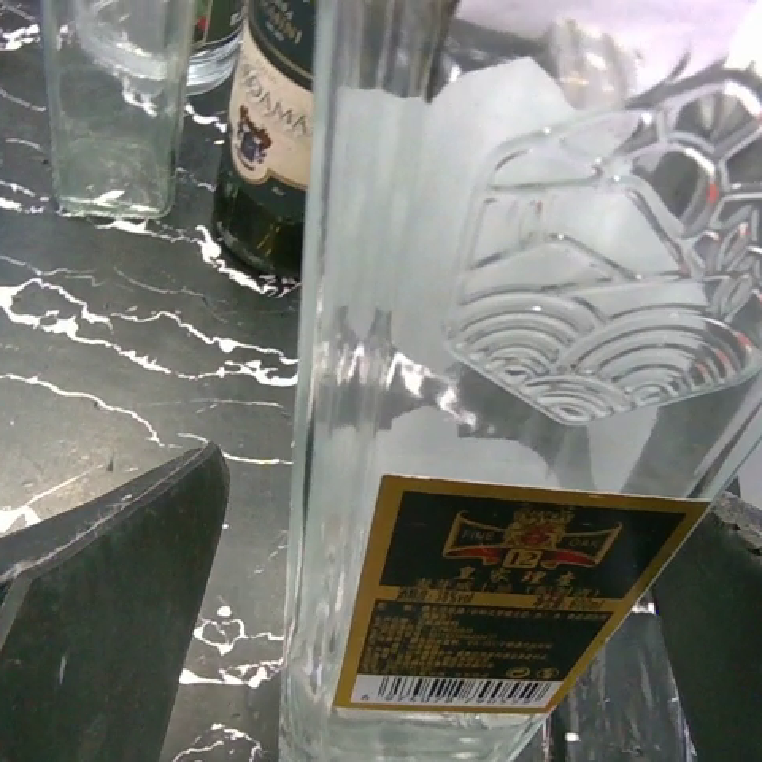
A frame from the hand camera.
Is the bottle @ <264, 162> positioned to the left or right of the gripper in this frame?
left
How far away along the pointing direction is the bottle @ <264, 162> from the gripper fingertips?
approximately 18.1 cm
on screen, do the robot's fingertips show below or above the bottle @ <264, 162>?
below
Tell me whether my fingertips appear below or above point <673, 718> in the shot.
above
